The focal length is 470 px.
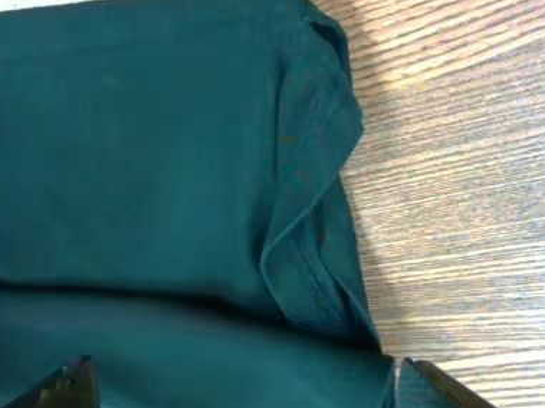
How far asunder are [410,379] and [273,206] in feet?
0.38

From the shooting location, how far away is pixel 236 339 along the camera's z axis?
20.6 centimetres

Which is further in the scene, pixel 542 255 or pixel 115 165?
pixel 115 165

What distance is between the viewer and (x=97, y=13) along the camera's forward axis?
0.21m

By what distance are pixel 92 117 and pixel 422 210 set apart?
6.07 inches

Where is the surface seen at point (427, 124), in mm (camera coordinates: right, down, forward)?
(62, -32, 188)

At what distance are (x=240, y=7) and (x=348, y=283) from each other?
0.399 feet

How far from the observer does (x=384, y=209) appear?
19.9 centimetres

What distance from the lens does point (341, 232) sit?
0.20 metres

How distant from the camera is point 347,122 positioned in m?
0.18

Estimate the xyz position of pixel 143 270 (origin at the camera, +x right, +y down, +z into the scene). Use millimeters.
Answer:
(-63, 33, 225)

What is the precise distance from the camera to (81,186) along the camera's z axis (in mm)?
224

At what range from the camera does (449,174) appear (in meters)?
0.19

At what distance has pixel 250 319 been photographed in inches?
8.44

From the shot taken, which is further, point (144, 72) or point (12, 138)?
point (12, 138)

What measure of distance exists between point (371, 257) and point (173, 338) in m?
0.10

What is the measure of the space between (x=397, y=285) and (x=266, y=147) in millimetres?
82

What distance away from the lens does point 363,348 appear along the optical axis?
203 mm

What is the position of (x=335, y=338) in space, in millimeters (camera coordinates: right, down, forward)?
(28, 59, 205)

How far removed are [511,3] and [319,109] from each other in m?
0.08

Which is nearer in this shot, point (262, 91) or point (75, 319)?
point (262, 91)
